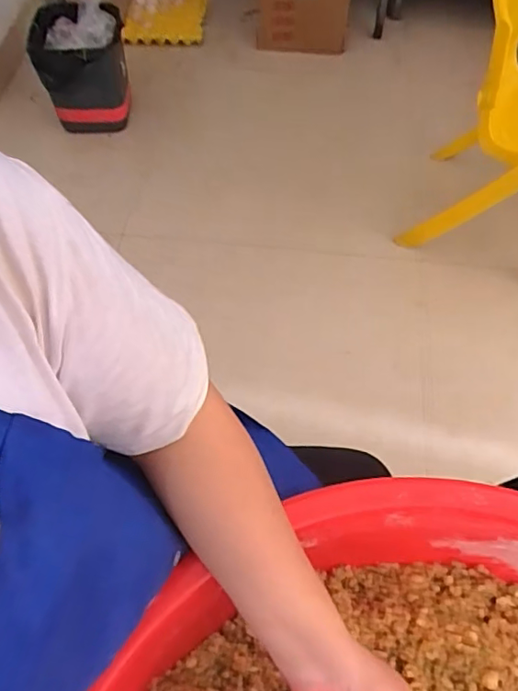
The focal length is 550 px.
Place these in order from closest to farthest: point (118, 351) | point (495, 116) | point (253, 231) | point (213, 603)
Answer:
1. point (118, 351)
2. point (213, 603)
3. point (495, 116)
4. point (253, 231)

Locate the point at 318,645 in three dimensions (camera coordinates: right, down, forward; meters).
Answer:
(0.043, 0.217, 0.395)

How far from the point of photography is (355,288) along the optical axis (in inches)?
53.75

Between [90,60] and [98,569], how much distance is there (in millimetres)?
1444

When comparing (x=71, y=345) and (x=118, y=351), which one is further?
(x=118, y=351)

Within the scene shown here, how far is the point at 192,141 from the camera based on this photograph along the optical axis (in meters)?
1.62

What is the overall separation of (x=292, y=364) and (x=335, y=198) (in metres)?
0.51

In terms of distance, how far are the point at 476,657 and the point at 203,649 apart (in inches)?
9.63

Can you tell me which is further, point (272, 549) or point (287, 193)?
point (287, 193)

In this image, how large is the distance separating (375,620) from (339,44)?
5.409ft

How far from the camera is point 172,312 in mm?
413

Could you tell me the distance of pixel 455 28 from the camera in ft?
5.57

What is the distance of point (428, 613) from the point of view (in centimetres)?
51.0

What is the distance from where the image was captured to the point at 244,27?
1.95 m

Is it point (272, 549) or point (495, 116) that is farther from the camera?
point (495, 116)

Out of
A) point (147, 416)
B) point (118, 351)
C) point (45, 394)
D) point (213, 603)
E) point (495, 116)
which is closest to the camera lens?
point (45, 394)

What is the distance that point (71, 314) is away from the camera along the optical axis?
0.948ft

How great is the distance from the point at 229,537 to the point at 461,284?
111.6 centimetres

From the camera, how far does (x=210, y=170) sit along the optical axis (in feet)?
5.10

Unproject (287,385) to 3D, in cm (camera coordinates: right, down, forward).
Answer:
(6.6, 9.3, 128.0)

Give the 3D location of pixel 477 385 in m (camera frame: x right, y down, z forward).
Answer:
(0.492, 0.090, 1.234)

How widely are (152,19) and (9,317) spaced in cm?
192.9

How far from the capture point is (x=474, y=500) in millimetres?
478
